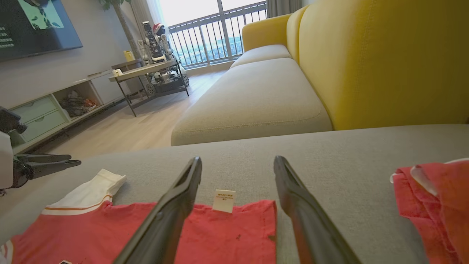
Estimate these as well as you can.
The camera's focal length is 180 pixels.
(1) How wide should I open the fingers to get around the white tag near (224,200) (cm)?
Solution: I'd estimate 3 cm.
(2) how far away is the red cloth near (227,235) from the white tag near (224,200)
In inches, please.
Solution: Just about 2 in.
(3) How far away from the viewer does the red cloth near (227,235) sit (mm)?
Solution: Approximately 211 mm.
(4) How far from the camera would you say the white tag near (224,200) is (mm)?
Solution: Around 257 mm.
